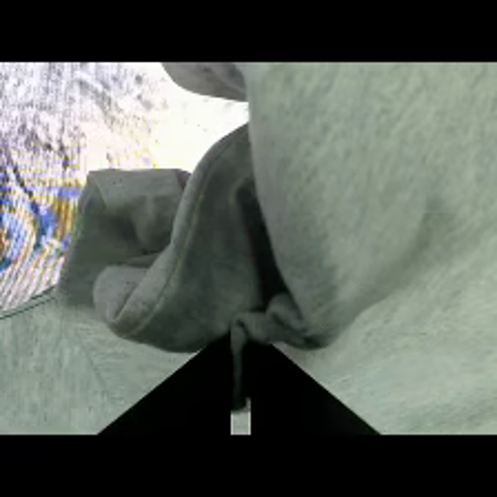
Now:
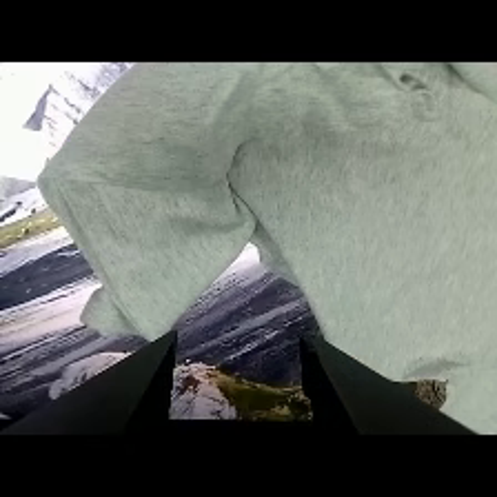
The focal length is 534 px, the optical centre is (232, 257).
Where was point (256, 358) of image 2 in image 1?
out of view
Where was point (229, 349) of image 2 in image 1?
out of view
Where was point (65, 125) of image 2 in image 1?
out of view
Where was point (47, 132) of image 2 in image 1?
out of view
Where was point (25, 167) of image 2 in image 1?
out of view
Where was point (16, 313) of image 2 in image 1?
out of view
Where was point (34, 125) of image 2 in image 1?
out of view
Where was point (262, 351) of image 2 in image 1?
out of view
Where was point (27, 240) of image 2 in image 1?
out of view
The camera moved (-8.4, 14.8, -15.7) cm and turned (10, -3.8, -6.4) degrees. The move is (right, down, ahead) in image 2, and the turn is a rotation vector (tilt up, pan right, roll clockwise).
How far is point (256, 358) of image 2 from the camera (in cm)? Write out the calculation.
In image 1: out of view, so can't triangulate
Depth by eye ≈ 43.1 cm
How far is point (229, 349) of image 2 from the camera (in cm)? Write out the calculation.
In image 1: out of view, so can't triangulate
Depth by eye ≈ 42.3 cm
